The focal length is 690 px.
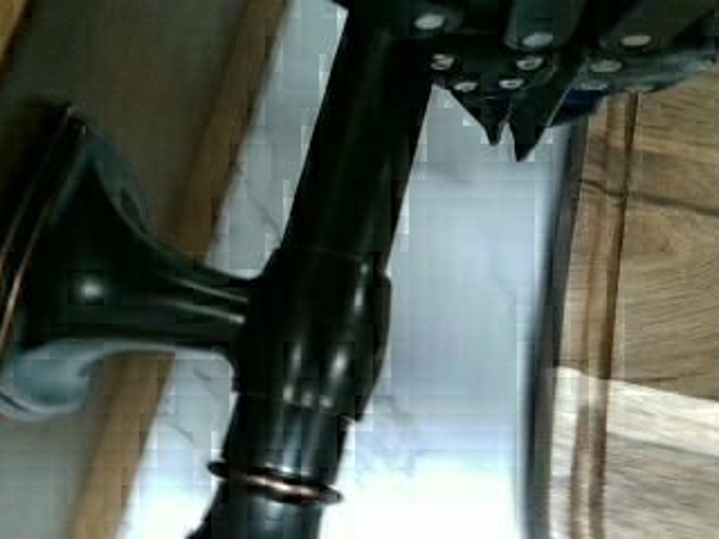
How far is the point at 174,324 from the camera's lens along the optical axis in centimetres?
9.9

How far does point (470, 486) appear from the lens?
0.194 meters

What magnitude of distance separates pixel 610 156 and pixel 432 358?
0.267 feet

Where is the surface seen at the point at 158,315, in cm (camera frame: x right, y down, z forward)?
(-2.8, 0.6, 9.8)

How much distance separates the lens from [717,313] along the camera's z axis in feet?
0.631

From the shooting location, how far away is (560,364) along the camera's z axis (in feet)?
0.603

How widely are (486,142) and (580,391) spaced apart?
8.6 centimetres

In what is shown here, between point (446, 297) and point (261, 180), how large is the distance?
0.067 meters

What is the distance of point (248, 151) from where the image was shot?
8.51 inches

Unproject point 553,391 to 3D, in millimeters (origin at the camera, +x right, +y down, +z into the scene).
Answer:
(51, 32, 183)

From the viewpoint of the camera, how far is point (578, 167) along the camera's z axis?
0.209 meters

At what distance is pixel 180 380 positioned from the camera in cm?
19.5

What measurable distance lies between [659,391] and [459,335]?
0.056m

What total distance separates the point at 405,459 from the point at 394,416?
1.2 centimetres

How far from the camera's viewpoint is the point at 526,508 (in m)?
0.192

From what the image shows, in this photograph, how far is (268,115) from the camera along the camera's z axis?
0.220m

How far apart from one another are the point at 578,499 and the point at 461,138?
0.114 m

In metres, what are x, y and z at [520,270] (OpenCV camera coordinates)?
(0.050, 0.000, 0.213)
